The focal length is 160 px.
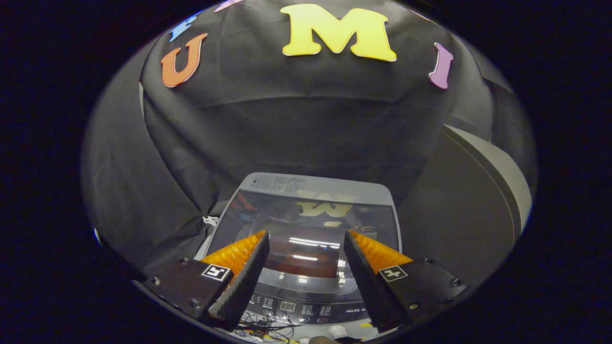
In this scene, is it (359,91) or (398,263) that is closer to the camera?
(398,263)

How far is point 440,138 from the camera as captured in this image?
1.439 ft

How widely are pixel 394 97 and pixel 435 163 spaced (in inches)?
14.10

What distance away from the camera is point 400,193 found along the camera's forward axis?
0.596 metres

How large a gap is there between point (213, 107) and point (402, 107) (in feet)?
2.025

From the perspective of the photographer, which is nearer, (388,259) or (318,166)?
(388,259)

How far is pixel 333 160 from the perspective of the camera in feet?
1.698

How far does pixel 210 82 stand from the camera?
33.3cm

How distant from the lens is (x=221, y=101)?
387 millimetres

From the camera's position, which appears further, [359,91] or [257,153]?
[257,153]

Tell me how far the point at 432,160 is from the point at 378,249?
0.612 m

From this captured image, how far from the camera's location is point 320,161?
0.522 metres

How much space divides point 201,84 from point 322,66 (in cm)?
40.0

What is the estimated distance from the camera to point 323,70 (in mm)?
320

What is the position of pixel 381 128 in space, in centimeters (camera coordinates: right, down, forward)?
(22.8, -18.2, 43.8)

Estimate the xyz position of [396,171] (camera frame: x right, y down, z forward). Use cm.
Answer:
(32.9, -3.1, 53.5)

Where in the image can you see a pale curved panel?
(499, 165)

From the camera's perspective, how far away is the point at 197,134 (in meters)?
0.471
